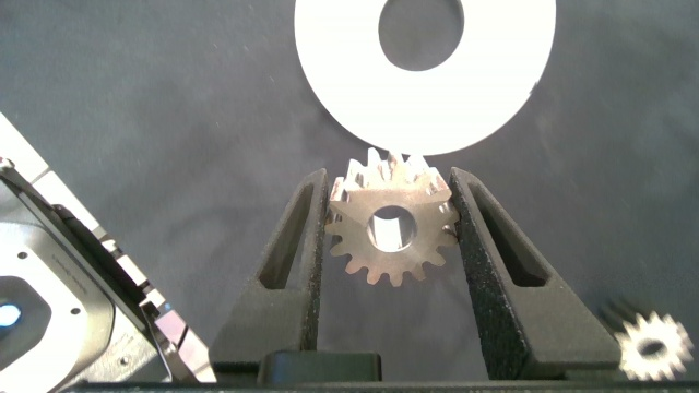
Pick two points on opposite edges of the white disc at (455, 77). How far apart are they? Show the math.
True span ≈ 13.0 cm
Opposite edges: (307, 77), (540, 77)
Apparent span = 540 - 307 = 233 px
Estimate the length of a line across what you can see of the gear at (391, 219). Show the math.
True span ≈ 3.9 cm
Opposite edges: (331, 210), (452, 228)
Apparent span = sqrt((452 - 331)^2 + (228 - 210)^2) = 122 px
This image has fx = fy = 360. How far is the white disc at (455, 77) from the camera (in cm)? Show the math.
Depth = focal length * true span / apparent span = 360 * 13.0 / 233 = 20.1 cm
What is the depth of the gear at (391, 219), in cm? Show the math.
Depth = focal length * true span / apparent span = 360 * 3.9 / 122 = 11.5 cm
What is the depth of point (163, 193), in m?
0.23
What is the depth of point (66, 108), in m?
0.22
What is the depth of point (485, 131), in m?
0.20
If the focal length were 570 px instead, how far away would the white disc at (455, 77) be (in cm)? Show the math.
Depth = focal length * true span / apparent span = 570 * 13.0 / 233 = 31.8 cm
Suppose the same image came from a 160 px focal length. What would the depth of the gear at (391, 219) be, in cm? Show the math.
Depth = focal length * true span / apparent span = 160 * 3.9 / 122 = 5.1 cm
